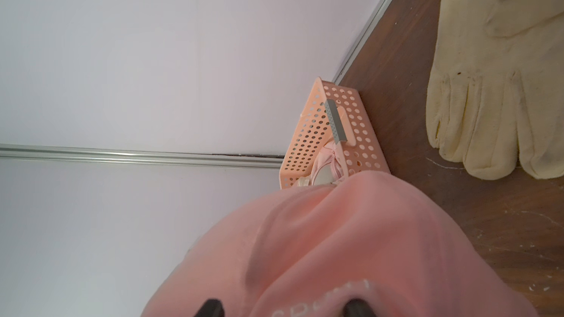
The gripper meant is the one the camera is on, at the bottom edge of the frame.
1. Still short of the cream glove at pixel (510, 56) after the jaws advance 8.8 cm straight ahead?
yes
2. left or right for the cream glove at pixel (510, 56)
right
3. Gripper vs the cream glove at pixel (510, 56) in the camera picture: move up or move down to point straight at it?
up
